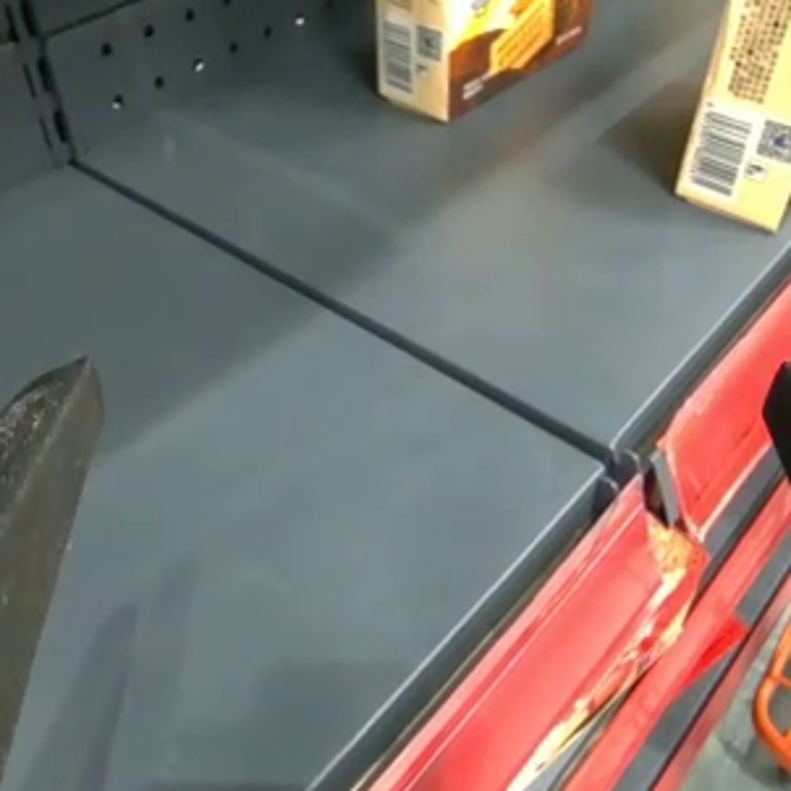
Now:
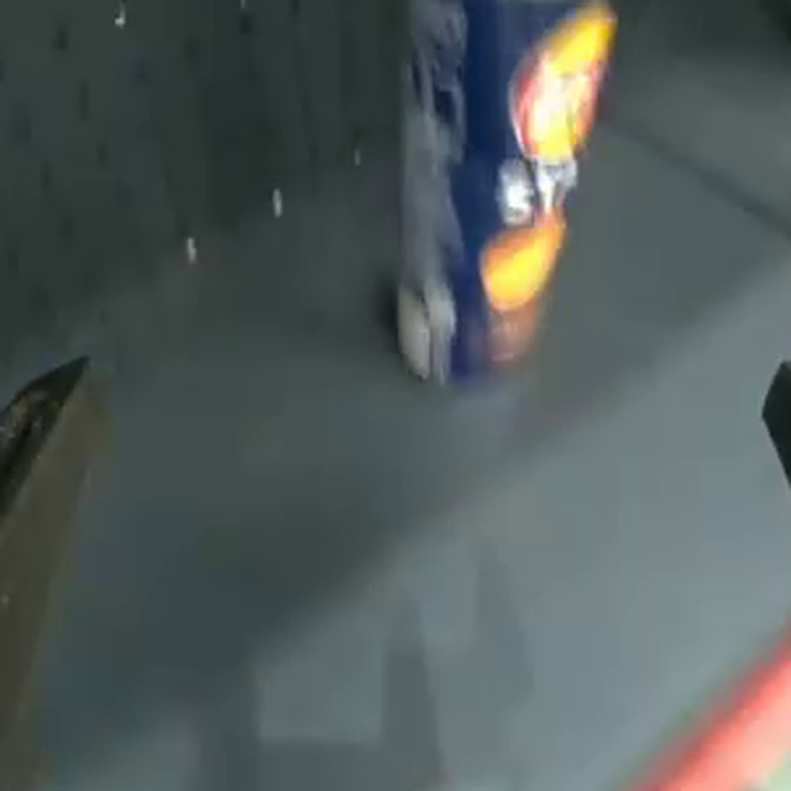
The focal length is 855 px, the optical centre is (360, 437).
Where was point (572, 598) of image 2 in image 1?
out of view
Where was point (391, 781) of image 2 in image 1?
out of view
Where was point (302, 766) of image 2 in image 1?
out of view
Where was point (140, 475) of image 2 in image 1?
out of view
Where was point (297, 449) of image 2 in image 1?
out of view
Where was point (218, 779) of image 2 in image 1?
out of view
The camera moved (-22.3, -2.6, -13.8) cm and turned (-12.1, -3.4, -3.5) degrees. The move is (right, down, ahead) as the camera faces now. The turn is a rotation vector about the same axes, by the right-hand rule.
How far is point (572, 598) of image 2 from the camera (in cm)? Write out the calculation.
Match in image 1: out of view, so can't triangulate
Estimated depth: about 31.4 cm
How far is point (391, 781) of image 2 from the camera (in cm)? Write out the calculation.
Match in image 1: out of view, so can't triangulate
Estimated depth: about 28.6 cm
